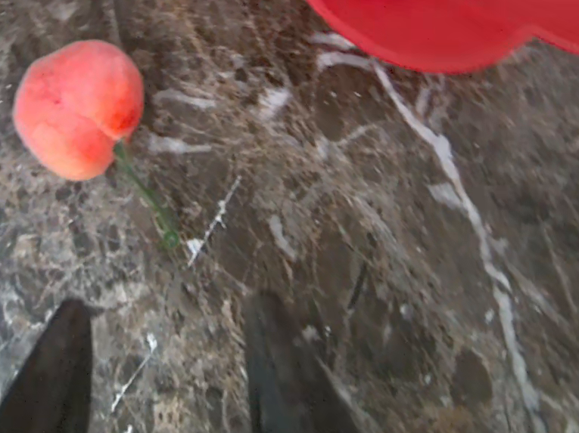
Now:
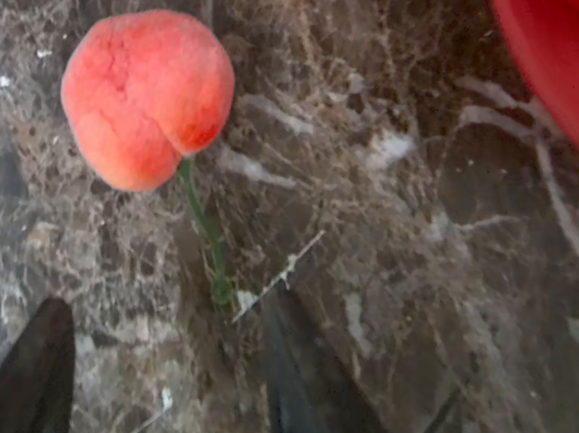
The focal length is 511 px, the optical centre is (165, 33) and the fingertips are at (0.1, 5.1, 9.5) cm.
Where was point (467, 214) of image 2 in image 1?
[339, 133]
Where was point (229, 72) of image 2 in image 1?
[135, 71]
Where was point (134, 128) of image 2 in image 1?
[73, 126]
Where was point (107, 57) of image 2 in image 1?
[43, 83]
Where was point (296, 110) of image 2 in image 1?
[198, 92]
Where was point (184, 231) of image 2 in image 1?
[136, 208]
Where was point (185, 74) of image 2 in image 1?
[101, 78]
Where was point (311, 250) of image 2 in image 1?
[234, 193]
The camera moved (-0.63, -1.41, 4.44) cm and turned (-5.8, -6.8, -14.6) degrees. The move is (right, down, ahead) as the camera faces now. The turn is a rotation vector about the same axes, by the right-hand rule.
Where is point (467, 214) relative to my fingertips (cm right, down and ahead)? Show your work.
Same point in image 1: (339, 133)
Lens distortion: small
Corrected for the turn = (339, 133) rotated by (5.8, 6.8, 14.6) degrees = (379, 133)
Parallax in x = 379 - 467 = -88 px
Pixels from centre = 379 - 165 = 214 px
Depth = (focal length * move right - pixels from centre * move ahead) / parallax = (511 * (-0.63) - 214 * 4.44) / (-88) = (-321.93 - 950.16) / (-88) = -1272.09 / (-88) = 14.5 cm
Right of the camera ≈ 8.6 cm
Down from the camera ≈ 4.8 cm
Offset = (right, down, depth) - fingertips = (8.6, 4.8, 14.5) - (0.1, 5.1, 9.5) = (8.5, -0.3, 5.0) cm
Between the fingers? no
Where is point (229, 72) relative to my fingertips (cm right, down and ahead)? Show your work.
Same point in image 1: (135, 71)
Lens distortion: small
Corrected for the turn = (135, 71) rotated by (5.8, 6.8, 14.6) degrees = (193, 19)
Parallax in y = 19 - 72 = -53 px
Pixels from centre = 19 - 33 = -14 px
Depth = (focal length * move down - pixels from centre * move ahead) / parallax = (511 * (-1.41) - (-14) * 4.44) / (-53) = (-720.51 - (-62.16)) / (-53) = -658.35 / (-53) = 12.4 cm
Right of the camera = (x - centre x) * depth / focal length = (229 - 165) * 12.4 / 511 = 1.6 cm
Down from the camera = (y - centre y) * depth / focal length = (72 - 33) * 12.4 / 511 = 0.9 cm
Offset = (right, down, depth) - fingertips = (1.6, 0.9, 12.4) - (0.1, 5.1, 9.5) = (1.5, -4.2, 2.9) cm
Between the fingers? no
